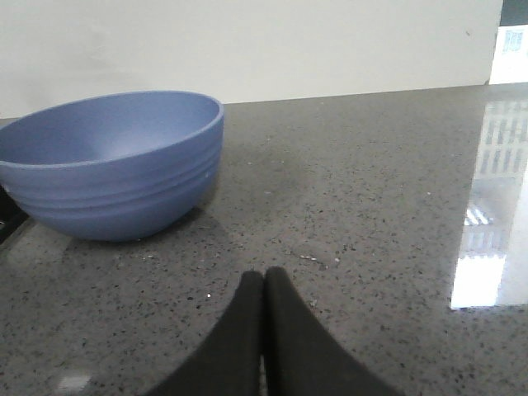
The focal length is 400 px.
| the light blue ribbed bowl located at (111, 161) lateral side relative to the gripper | Left. |
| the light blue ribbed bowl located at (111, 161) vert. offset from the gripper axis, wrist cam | 1.3 centimetres up. |
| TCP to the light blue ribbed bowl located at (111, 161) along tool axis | 9.8 centimetres. |
